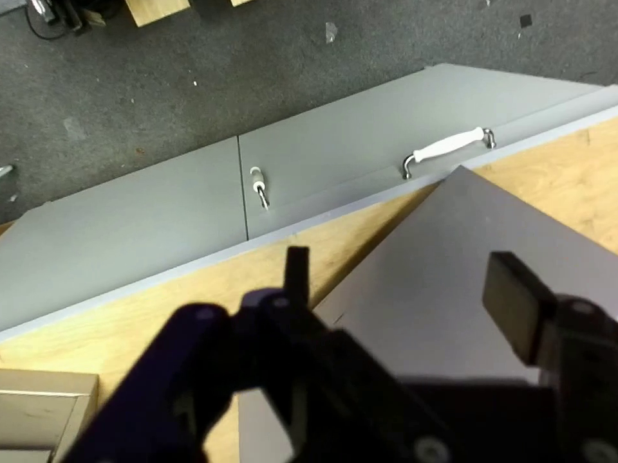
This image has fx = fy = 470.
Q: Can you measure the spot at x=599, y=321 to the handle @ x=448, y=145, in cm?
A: About 59 centimeters.
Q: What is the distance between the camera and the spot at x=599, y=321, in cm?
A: About 12 centimeters.
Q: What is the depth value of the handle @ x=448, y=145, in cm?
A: About 67 centimeters.
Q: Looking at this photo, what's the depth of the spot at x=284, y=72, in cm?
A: About 154 centimeters.
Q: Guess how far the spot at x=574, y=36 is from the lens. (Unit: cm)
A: About 167 centimeters.
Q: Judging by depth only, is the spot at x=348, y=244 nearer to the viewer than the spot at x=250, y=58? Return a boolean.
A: True
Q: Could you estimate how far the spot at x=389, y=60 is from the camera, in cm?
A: About 158 centimeters.
